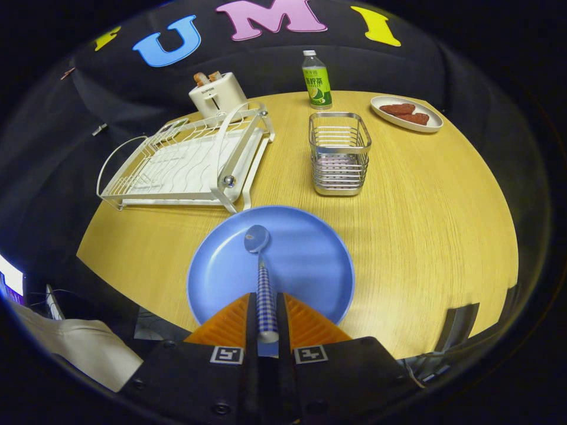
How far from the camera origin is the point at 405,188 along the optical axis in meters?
0.247

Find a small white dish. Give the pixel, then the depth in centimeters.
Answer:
[406, 113], 35.1 centimeters

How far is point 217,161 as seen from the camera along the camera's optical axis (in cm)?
20.6

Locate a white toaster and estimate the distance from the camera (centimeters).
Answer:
(217, 93), 37.4 centimeters

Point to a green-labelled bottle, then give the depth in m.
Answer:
(317,79), 0.351 m

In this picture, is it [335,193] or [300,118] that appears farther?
[300,118]

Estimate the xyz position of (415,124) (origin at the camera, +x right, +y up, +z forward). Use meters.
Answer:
(0.284, 0.216, 0.297)

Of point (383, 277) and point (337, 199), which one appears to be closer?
point (383, 277)

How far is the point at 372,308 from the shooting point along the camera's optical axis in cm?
16.6

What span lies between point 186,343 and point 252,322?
44mm

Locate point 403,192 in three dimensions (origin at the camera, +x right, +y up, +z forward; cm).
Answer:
(17.6, 3.5, 24.3)

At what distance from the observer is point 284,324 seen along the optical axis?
9.3 cm

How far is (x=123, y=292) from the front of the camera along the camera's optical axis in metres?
0.240

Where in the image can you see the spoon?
[264,277]

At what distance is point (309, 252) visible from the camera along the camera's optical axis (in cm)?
21.5

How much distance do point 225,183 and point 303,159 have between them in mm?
161

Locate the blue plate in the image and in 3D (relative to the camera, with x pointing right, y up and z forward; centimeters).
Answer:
[299,277], at (1.9, -8.3, 20.4)

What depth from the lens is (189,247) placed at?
0.270 metres

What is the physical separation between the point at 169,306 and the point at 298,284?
0.636 feet

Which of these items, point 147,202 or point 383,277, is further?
point 147,202

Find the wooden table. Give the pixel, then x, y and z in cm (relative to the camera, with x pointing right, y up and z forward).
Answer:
[417,236], at (17.0, -3.2, 20.1)

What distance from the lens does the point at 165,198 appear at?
268 millimetres

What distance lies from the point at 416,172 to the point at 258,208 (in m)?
0.265
